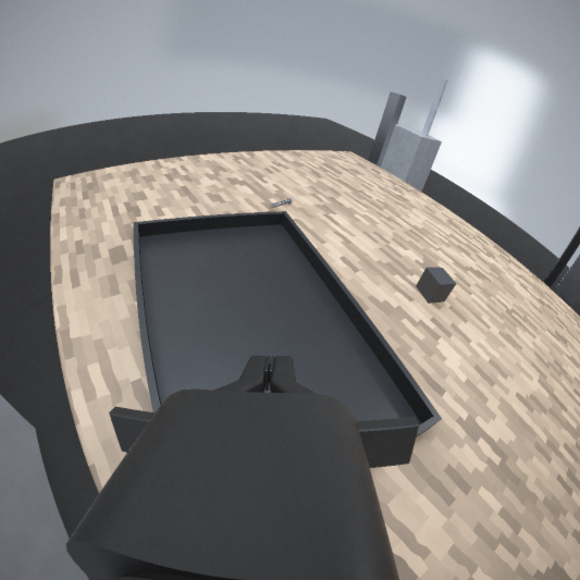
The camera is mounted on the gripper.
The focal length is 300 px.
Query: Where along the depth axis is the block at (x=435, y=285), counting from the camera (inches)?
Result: 12 inches.
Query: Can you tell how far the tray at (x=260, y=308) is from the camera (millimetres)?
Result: 259 millimetres.
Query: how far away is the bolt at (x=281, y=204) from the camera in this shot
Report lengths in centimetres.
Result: 41 centimetres.
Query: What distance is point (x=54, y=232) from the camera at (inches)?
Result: 11 inches.
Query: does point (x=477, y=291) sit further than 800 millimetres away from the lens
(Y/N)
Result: N.
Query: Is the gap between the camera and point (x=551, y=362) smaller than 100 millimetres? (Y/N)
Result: N.
